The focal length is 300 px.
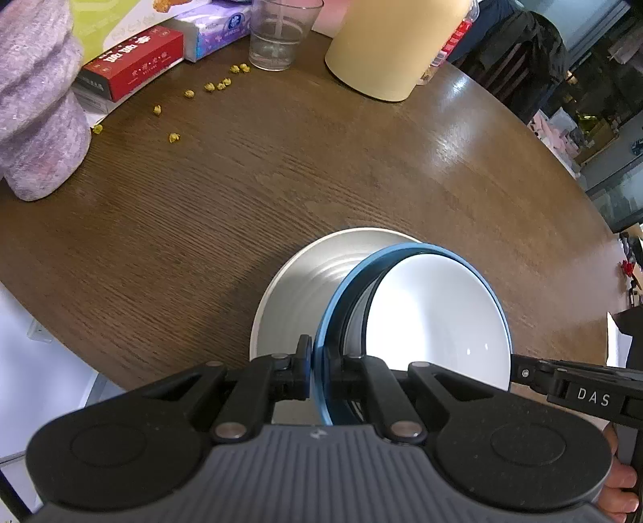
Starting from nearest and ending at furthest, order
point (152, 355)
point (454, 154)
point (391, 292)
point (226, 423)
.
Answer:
point (226, 423), point (391, 292), point (152, 355), point (454, 154)

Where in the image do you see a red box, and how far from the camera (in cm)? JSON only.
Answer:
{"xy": [133, 64], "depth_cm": 20.8}

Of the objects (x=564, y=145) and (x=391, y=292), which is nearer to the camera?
(x=391, y=292)

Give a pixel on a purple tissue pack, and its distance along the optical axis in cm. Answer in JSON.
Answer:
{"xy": [217, 28], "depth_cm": 27.5}

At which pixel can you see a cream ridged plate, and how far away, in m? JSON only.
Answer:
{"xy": [297, 298], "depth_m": 0.220}

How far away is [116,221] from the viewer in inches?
8.62

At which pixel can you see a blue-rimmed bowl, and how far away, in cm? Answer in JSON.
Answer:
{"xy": [353, 285], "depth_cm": 15.3}

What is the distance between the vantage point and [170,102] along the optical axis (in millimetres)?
274

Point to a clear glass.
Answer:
(281, 32)

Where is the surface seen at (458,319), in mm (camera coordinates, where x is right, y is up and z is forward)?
(90, -33, 179)

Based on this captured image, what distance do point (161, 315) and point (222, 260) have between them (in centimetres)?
6.8

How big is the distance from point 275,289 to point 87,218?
0.624 ft

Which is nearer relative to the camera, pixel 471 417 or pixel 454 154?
pixel 471 417

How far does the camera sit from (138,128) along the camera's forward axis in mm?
252

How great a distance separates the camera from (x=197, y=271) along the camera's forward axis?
23.1 centimetres

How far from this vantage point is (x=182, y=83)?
28.7cm

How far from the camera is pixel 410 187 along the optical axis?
334mm

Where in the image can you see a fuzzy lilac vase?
[36,104]

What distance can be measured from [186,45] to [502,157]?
0.538 meters

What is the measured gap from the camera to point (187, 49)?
28.0cm

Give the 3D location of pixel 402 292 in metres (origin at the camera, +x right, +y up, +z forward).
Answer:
(0.049, -0.014, 0.173)

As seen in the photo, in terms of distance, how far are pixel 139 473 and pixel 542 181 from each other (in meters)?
0.717

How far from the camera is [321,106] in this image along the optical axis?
0.336 meters
